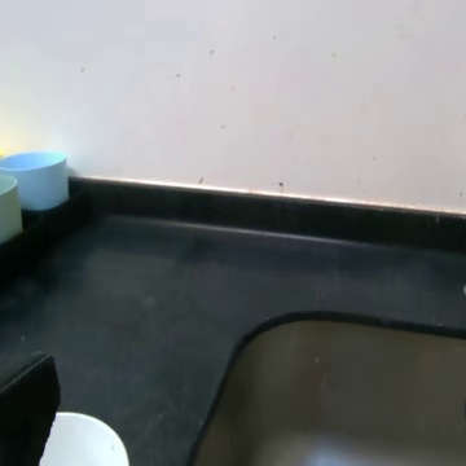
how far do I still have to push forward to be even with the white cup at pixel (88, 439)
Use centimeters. 4.0
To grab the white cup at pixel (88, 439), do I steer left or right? left
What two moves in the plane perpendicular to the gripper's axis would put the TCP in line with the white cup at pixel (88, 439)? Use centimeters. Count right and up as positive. (-7.5, -8.4)
